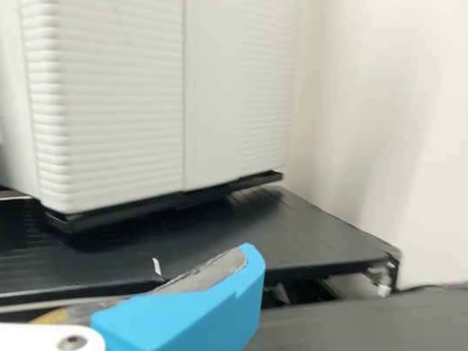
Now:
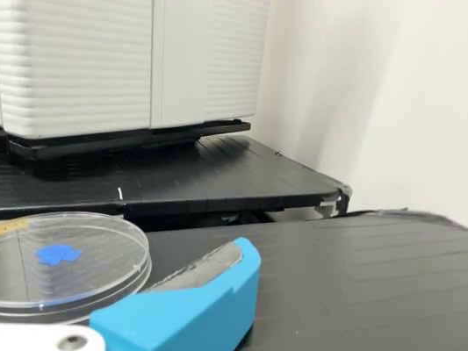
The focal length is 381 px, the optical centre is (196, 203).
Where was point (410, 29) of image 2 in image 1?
[453, 83]
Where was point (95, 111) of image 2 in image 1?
[129, 180]
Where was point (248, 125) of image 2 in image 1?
[281, 174]
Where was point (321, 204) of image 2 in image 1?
[369, 270]
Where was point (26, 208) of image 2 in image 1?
[64, 289]
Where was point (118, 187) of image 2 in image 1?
[154, 258]
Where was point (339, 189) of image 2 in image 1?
[388, 254]
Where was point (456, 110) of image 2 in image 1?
out of view
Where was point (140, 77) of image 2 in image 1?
[173, 143]
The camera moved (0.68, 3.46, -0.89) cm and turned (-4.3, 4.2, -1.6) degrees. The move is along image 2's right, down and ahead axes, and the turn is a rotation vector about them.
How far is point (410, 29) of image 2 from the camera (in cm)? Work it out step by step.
Same point in image 1: (453, 83)
Lens distortion: small
Without the rotation = (453, 83) rotated by (4.3, -4.2, 1.6) degrees = (424, 64)
Shift in y = 64 - 29 = 35 px
Pixels from centre = 64 - 203 = -139 px
Depth = (focal length × move down - pixels from centre × move ahead) / shift = (381 × 3.46 - (-139) × (-0.89)) / 35 = (1318.26 - 123.71) / 35 = 1194.55 / 35 = 34.1 cm
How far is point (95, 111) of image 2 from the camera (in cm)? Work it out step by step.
Same point in image 1: (129, 180)
Lens distortion: small
Without the rotation = (129, 180) rotated by (4.3, -4.2, 1.6) degrees = (100, 148)
Shift in y = 148 - 111 = 37 px
Pixels from centre = 148 - 203 = -55 px
Depth = (focal length × move down - pixels from centre × move ahead) / shift = (381 × 3.46 - (-55) × (-0.89)) / 37 = (1318.26 - 48.95) / 37 = 1269.31 / 37 = 34.3 cm
